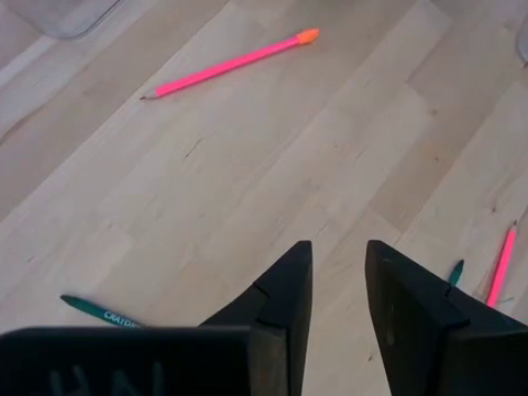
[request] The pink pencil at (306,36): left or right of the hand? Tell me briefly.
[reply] Should be left.
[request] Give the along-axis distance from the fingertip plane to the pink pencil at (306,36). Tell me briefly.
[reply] 0.303 m forward.
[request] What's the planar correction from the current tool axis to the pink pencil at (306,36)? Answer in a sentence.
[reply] Move the gripper 0.011 m left and 0.090 m up.
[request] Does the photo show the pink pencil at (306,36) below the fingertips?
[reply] No.
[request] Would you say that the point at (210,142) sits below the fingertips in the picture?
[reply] No.
